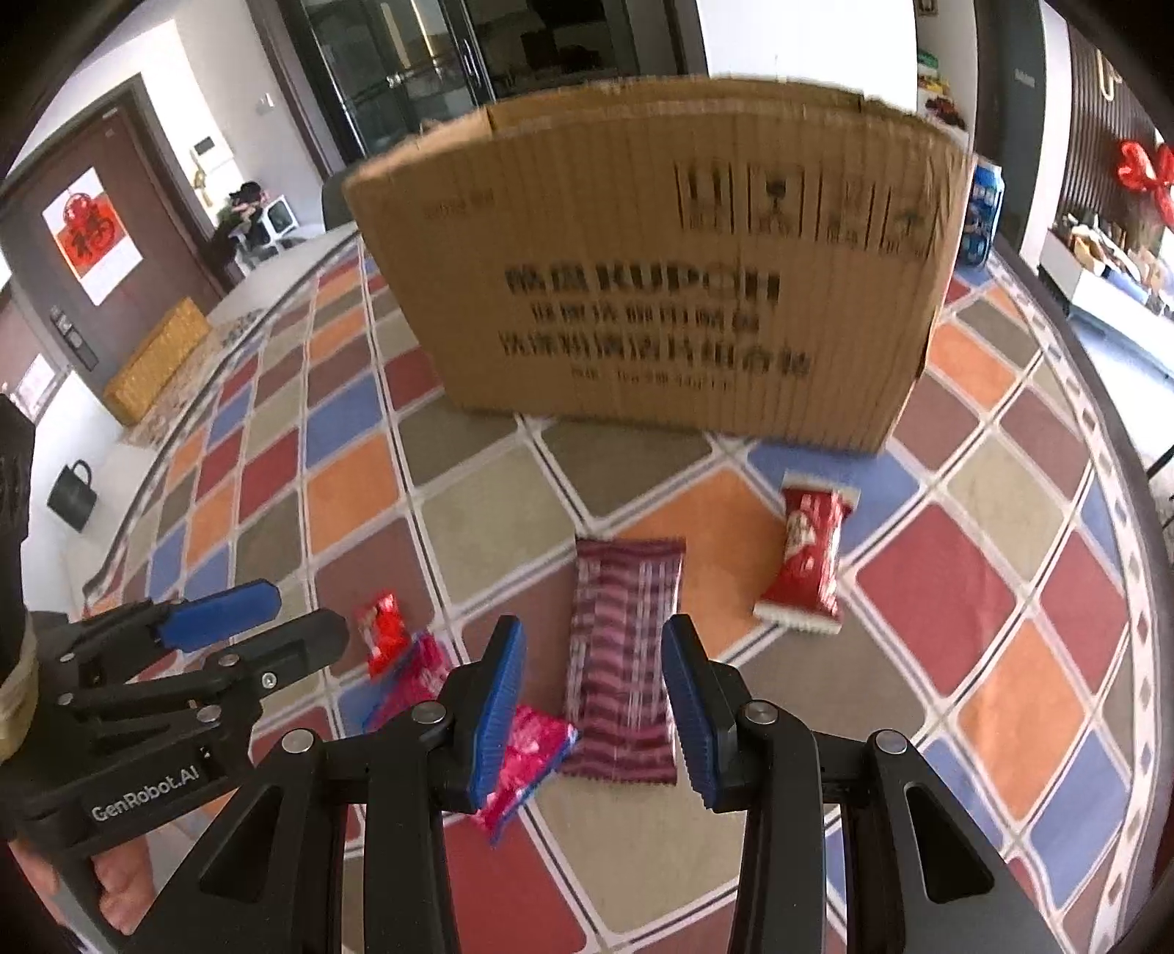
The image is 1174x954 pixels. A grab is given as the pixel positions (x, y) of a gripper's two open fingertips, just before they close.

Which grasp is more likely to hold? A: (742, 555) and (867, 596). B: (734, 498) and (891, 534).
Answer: A

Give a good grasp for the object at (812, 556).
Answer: [[756, 537], [857, 562]]

